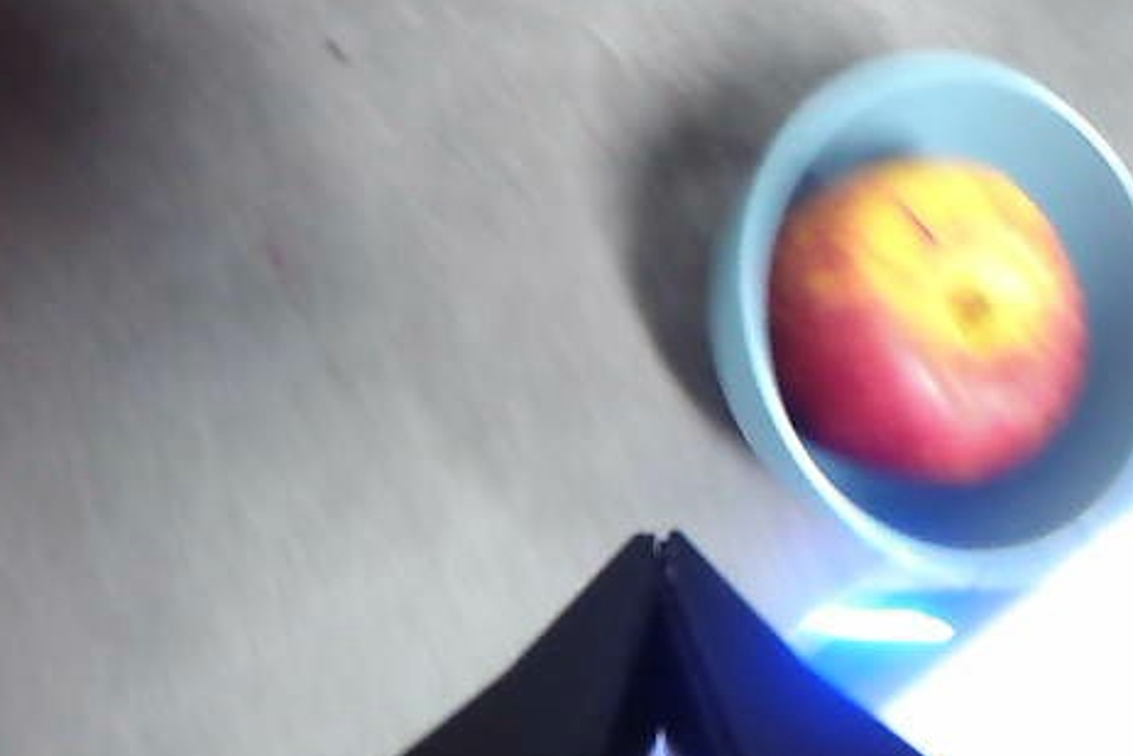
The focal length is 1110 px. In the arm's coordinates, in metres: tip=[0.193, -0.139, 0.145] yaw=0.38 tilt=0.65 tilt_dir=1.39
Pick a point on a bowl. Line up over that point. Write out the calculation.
Bowl: pixel (1129, 223)
Going straight down, the gripper lands at: (428, 581)
Offset right in the picture ≈ 0.165 m
Offset up in the picture ≈ 0.088 m
Picture right, in the arm's axes = (cos(yaw), sin(yaw)) = (cos(0.38), sin(0.38)) = (0.929, 0.371)
Picture up, in the arm's axes = (-sin(yaw), cos(yaw)) = (-0.371, 0.929)
Move = offset right × picture right + offset up × picture up = 0.165 × (0.929, 0.371) + 0.088 × (-0.371, 0.929) = (0.121, 0.143) m
Goal = tip + move = (0.193, -0.139) + (0.121, 0.143) = (0.314, 0.004) m
Distance to move = √(0.121² + 0.143²) = 0.187 m
Lined up before moving (within 0.02 m)? 0.187 ≥ 0.02, so no
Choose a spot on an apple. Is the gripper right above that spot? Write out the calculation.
Apple: pixel (931, 319)
Going straight down, the gripper lands at: (428, 581)
Offset right in the picture ≈ 0.094 m
Offset up in the picture ≈ 0.055 m
Picture right, in the arm's axes = (cos(yaw), sin(yaw)) = (cos(0.38), sin(0.38)) = (0.929, 0.371)
Picture up, in the arm's axes = (-sin(yaw), cos(yaw)) = (-0.371, 0.929)
Move = offset right × picture right + offset up × picture up = 0.094 × (0.929, 0.371) + 0.055 × (-0.371, 0.929) = (0.067, 0.086) m
Goal = tip + move = (0.193, -0.139) + (0.067, 0.086) = (0.260, -0.053) m
Distance to move = √(0.067² + 0.086²) = 0.109 m
Lined up (within 0.02 m)? 0.109 ≥ 0.02, so no
